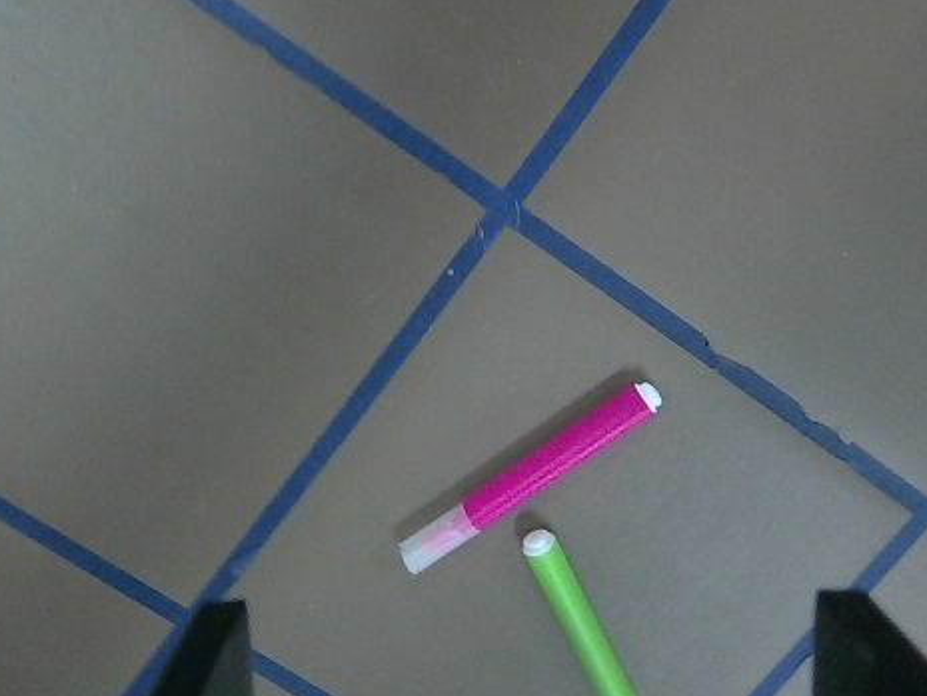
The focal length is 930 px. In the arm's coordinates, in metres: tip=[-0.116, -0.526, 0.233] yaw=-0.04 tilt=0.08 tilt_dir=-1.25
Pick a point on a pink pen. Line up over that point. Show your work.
Pink pen: at (634, 407)
Spot straight below the gripper: (474, 325)
Offset right in the picture ≈ 0.064 m
Offset up in the picture ≈ -0.032 m
Picture right, in the arm's axes = (cos(yaw), sin(yaw)) = (cos(-0.04), sin(-0.04)) = (0.999, -0.040)
Picture up, in the arm's axes = (-sin(yaw), cos(yaw)) = (0.040, 0.999)
Move = offset right · picture right + offset up · picture up = 0.064 · (0.999, -0.040) + (-0.032) · (0.040, 0.999) = (0.063, -0.035) m
Goal = tip + move = (-0.116, -0.526) + (0.063, -0.035) = (-0.053, -0.561) m
Length of the move = √(0.063² + (-0.035)²) = 0.072 m
Lined up to begin with (within 0.02 m)? 0.072 ≥ 0.02, so no
